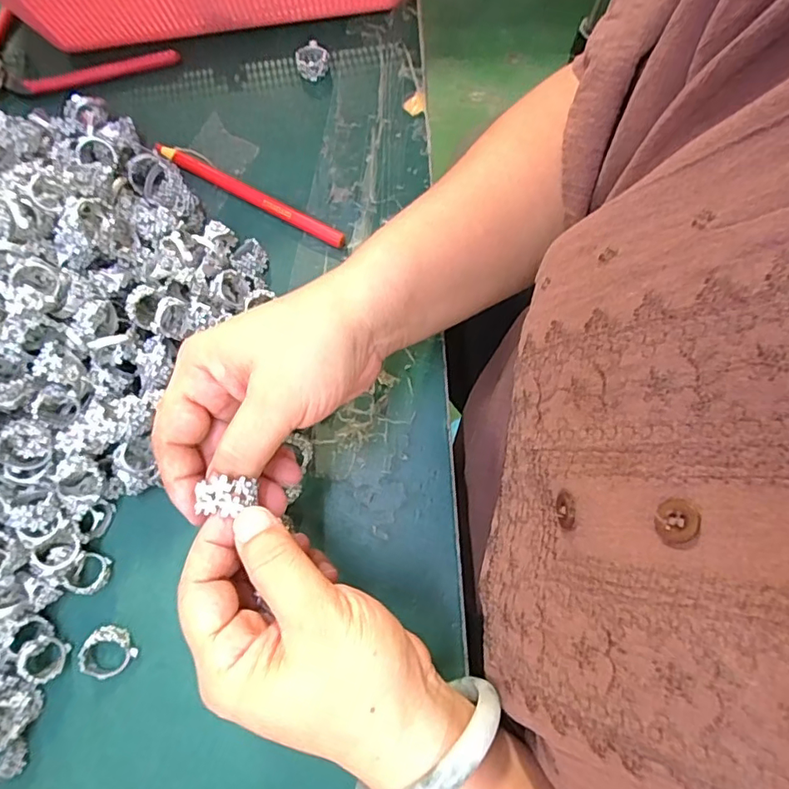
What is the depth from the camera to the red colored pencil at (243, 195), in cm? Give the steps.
Edges: (155, 145), (345, 244)
Actual span across the line of sight: about 13.6 cm
Span in the image = sqrt((345 - 155)^2 + (244 - 145)^2) = 214 px
Focal length: about 540 px
Depth = focal length * actual span / span in the image = 540 * 13.6 / 214 = 34.3 cm
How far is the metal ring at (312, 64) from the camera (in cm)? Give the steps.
Edges: (312, 39), (312, 83)
Actual span across the line of sight: about 3.0 cm
Span in the image = 83 - 39 = 44 px
Depth = focal length * actual span / span in the image = 540 * 3.0 / 44 = 36.8 cm
